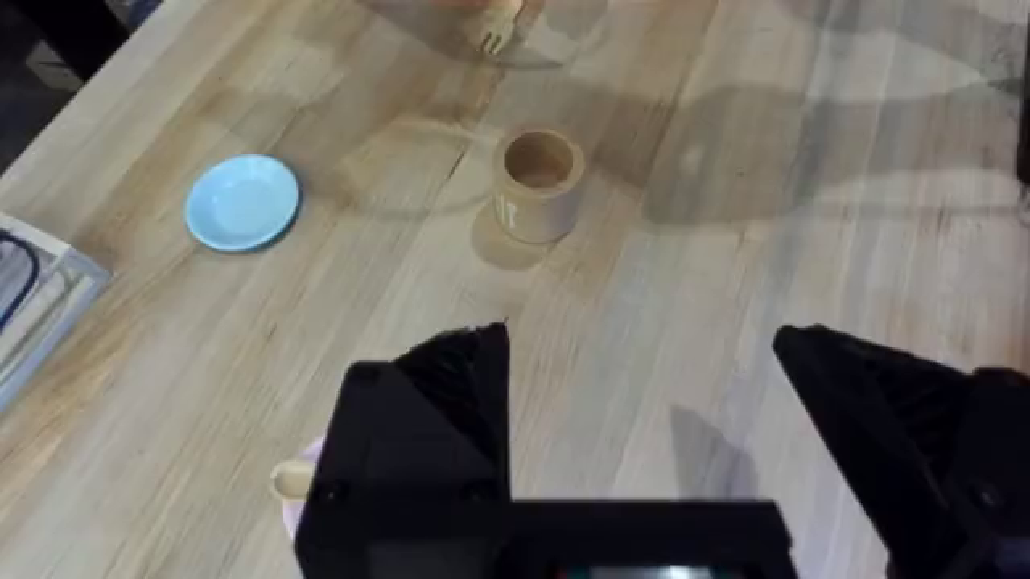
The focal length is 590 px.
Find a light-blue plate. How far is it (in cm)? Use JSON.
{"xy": [245, 195], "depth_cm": 42.4}
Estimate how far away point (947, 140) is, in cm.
43.8
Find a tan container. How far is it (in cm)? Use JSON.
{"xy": [538, 160], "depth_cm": 38.9}
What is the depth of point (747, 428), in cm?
35.2
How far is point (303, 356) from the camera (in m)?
0.377
